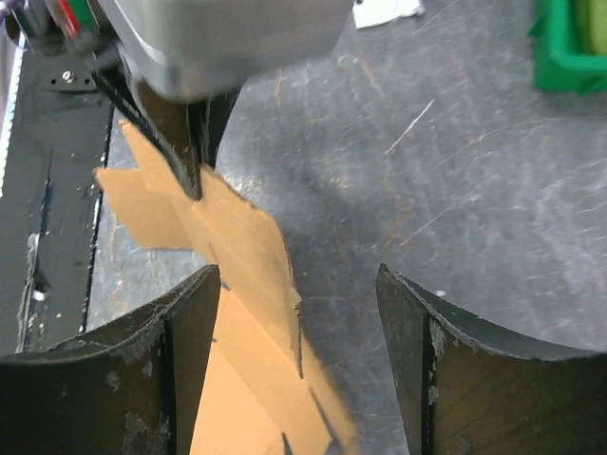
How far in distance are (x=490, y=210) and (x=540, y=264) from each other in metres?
0.063

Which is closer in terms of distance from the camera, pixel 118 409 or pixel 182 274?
pixel 118 409

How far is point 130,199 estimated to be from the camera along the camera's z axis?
31.0 centimetres

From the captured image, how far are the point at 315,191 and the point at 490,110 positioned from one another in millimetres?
182

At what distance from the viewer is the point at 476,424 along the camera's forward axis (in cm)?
6.7

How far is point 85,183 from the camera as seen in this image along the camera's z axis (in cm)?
39.0

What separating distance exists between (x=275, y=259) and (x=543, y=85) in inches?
12.76

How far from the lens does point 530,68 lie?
0.350 m

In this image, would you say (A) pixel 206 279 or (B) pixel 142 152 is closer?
(A) pixel 206 279

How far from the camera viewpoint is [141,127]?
18.4 cm

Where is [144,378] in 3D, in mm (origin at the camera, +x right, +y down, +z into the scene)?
(-34, 32, 78)

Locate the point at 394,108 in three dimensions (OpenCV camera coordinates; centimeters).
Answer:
(8.9, -11.5, 36.0)

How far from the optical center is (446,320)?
0.294ft

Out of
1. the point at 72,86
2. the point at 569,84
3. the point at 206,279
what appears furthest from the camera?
the point at 72,86

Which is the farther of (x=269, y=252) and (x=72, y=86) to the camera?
(x=72, y=86)

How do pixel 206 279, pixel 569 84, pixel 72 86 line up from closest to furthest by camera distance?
pixel 206 279 → pixel 569 84 → pixel 72 86

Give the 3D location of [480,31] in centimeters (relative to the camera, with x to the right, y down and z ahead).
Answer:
(17.3, -19.1, 36.1)

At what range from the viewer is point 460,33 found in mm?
363

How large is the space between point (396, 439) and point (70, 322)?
13.07 inches

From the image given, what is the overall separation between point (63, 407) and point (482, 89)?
0.396m

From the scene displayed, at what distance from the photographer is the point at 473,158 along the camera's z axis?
0.345 meters

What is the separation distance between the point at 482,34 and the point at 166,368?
0.407 m

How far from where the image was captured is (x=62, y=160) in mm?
396
